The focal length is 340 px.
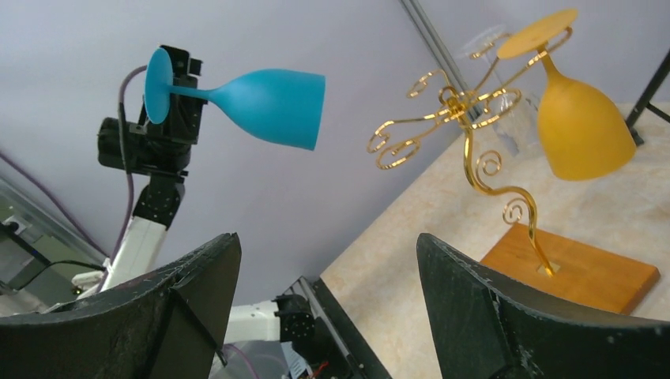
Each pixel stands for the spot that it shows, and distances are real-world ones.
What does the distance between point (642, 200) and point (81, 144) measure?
1061mm

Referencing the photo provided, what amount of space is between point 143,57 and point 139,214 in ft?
1.438

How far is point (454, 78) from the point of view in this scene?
1007 mm

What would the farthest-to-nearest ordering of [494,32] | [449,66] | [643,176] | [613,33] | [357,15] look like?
[449,66]
[357,15]
[494,32]
[613,33]
[643,176]

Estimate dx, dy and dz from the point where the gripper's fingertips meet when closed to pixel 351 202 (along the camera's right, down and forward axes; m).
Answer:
(0.050, 0.011, 0.846)

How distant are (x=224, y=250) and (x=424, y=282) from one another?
0.078 metres

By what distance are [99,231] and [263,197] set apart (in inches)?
15.24

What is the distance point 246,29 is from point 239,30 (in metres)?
0.017

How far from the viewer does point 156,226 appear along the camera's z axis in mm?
512

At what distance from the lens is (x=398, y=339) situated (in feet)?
2.015

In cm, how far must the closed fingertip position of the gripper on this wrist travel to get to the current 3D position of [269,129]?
21.6

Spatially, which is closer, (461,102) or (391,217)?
(461,102)

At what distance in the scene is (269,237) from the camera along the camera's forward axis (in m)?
0.935

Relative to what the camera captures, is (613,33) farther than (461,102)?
Yes

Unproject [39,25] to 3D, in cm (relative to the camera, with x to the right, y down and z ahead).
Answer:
(-59.9, -33.7, 68.4)

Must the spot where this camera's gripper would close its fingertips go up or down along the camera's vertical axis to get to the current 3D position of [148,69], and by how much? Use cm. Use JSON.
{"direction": "up", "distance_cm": 13.4}

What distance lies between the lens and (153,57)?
1.040ft

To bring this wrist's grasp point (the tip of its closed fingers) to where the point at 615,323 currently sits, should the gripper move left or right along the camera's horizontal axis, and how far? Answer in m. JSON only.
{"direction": "right", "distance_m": 0.046}

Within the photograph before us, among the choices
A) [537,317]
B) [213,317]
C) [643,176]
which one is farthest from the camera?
[643,176]

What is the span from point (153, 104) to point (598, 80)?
822 millimetres

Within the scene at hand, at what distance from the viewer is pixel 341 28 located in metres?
0.886

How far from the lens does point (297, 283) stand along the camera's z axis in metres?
0.975

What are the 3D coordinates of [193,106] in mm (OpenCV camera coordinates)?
(-174, -105, 418)

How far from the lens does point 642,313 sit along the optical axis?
0.410 meters

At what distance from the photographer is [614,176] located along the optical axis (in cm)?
57.3

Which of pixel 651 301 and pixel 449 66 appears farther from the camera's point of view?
pixel 449 66

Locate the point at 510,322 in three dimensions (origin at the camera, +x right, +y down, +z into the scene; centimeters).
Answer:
(3.7, 2.7, 7.1)
